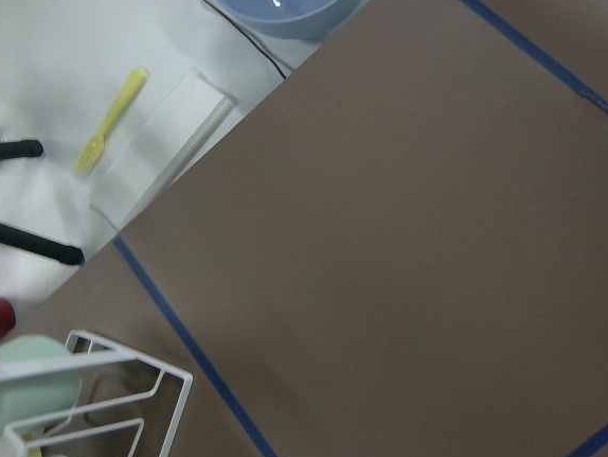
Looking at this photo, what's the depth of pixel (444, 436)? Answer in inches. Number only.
15.1
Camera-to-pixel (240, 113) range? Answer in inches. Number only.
23.4
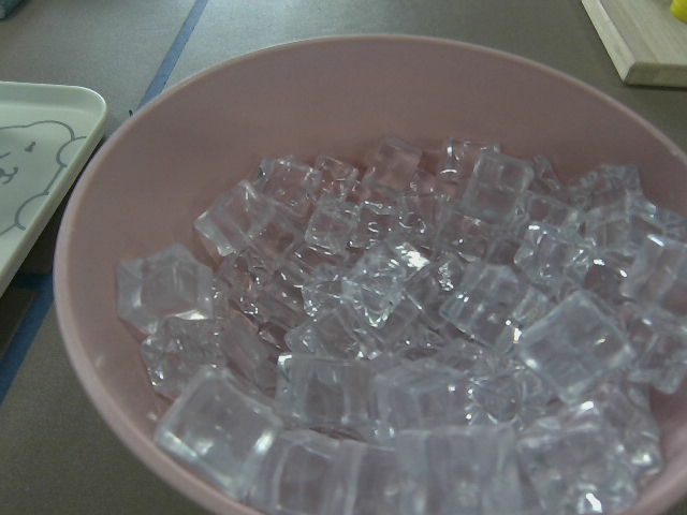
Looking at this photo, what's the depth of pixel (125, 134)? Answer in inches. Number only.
7.3
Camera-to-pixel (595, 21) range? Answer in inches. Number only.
16.7
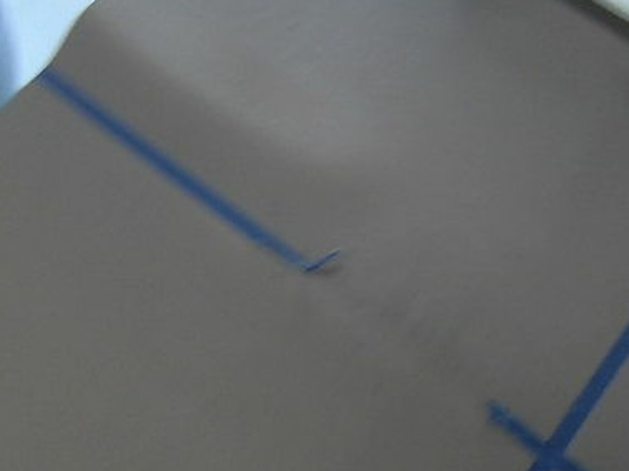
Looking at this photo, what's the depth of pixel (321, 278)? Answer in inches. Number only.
16.0
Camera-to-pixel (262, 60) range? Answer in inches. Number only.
18.6
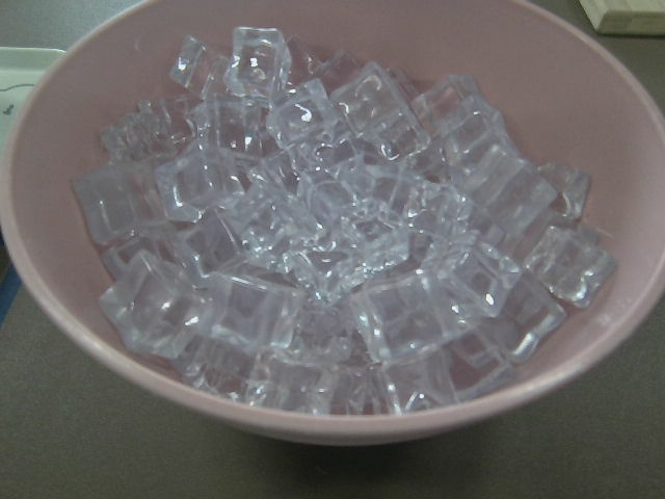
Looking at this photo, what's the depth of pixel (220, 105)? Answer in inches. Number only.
8.1
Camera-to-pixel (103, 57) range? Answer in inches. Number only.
7.1
